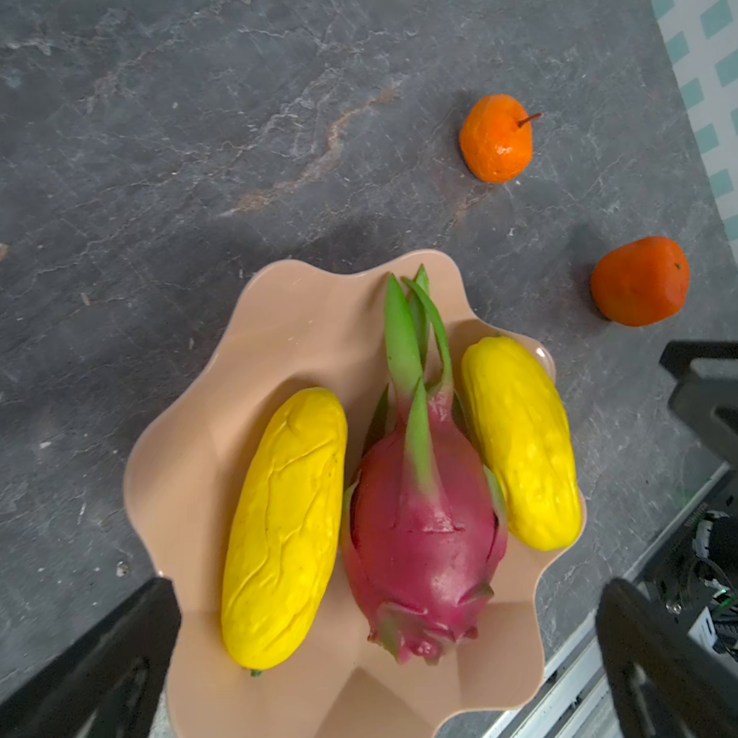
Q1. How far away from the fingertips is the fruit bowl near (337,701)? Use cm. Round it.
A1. 16 centimetres, roughly.

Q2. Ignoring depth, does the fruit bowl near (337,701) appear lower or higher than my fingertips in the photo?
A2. In the photo, the fruit bowl near (337,701) appears lower than the fingertips.

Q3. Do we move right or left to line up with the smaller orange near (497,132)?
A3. For the smaller orange near (497,132), it's right.

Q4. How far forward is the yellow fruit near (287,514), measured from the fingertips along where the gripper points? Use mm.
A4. About 83 millimetres.

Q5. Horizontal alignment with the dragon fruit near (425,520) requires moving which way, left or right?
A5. Right, judging by the image.

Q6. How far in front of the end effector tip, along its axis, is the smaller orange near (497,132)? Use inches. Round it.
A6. I'd say 12 inches.

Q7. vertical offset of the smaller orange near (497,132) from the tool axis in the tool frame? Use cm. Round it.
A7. You'd move 9 centimetres up.

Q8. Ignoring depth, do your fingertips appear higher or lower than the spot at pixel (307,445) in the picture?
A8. The fingertips are lower in the picture.

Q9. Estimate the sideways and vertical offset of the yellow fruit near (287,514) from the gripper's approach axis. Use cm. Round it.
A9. Move the gripper 4 centimetres to the left and 6 centimetres down.

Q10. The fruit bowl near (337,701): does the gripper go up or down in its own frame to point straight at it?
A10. In the gripper frame, the vertical direction toward the fruit bowl near (337,701) is down.

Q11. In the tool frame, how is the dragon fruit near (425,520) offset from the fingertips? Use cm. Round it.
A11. The hand-frame displacement from the fingertips to the dragon fruit near (425,520) is 2 centimetres to the right, 6 centimetres down and 8 centimetres forward.

